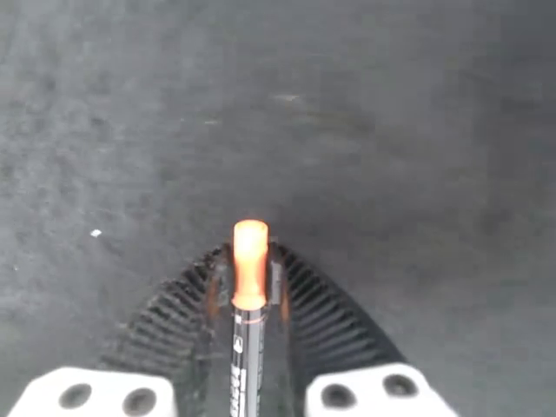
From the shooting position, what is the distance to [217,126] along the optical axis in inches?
4.82

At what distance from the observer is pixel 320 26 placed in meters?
0.11

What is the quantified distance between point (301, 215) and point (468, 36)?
7.2cm

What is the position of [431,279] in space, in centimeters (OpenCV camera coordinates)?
(5.8, 2.7, 14.5)

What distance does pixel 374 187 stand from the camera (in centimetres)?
12.9

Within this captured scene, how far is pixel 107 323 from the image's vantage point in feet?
0.53

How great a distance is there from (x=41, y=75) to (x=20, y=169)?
34 mm

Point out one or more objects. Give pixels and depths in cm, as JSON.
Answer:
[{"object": "orange cap", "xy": [250, 261], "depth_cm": 12.4}]

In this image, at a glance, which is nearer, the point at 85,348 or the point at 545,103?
the point at 545,103

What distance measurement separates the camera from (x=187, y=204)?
0.445 ft

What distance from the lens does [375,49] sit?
0.361 feet

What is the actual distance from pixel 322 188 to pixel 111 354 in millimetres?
78

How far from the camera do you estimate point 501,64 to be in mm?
111

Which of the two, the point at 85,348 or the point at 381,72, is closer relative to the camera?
the point at 381,72

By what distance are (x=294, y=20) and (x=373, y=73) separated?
2.6 cm

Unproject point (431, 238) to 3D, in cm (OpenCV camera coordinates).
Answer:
(5.5, 1.2, 13.7)

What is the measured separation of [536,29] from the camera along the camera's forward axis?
4.18 inches
